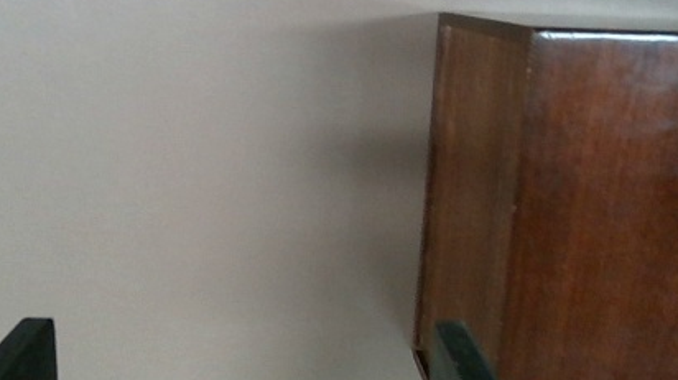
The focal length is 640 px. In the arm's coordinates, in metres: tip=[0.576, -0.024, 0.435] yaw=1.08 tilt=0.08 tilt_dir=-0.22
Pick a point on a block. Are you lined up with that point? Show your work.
Block: pixel (612, 242)
Spot straight below the gripper: (263, 104)
Error right in the image ≈ 0.227 m
Error up in the image ≈ -0.064 m
Image right, in the arm's axes = (cos(yaw), sin(yaw)) = (cos(1.08), sin(1.08)) = (0.471, 0.882)
Image up, in the arm's axes = (-sin(yaw), cos(yaw)) = (-0.882, 0.471)
Move = error right * image right + error up * image up = 0.227 * (0.471, 0.882) + (-0.064) * (-0.882, 0.471) = (0.163, 0.170) m
Goal = tip + move = (0.576, -0.024) + (0.163, 0.170) = (0.739, 0.146) m
Length of the move = sqrt(0.163^2 + 0.170^2) = 0.236 m
Lined up (within 0.02 m)? 0.236 >= 0.02, so no
